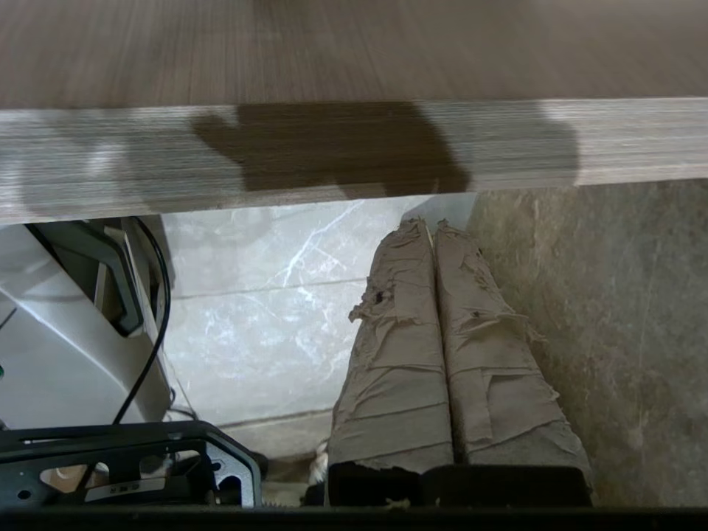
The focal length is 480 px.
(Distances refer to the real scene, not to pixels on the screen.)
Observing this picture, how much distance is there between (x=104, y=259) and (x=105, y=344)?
0.111 metres

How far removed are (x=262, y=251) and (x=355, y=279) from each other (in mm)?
211

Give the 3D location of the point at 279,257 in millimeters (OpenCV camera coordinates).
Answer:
(-144, -16, 929)

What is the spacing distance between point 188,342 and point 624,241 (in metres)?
0.876

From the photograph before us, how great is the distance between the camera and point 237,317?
1.026m

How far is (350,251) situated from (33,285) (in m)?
0.581

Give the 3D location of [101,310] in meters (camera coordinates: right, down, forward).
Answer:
(-0.265, 0.047, 0.518)

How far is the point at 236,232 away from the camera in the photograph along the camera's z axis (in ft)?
2.833

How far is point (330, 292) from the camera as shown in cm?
102.7

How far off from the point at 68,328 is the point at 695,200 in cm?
59.7

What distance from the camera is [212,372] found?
3.757ft

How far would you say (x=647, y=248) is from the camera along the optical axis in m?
0.444

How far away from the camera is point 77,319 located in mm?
497

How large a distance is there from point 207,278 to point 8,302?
47.7cm

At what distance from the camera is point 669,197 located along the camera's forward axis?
41.0 centimetres

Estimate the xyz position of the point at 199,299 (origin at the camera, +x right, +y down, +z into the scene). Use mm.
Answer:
(-304, 65, 961)

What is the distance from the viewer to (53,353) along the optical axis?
0.505 meters

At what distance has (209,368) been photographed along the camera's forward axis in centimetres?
112.8
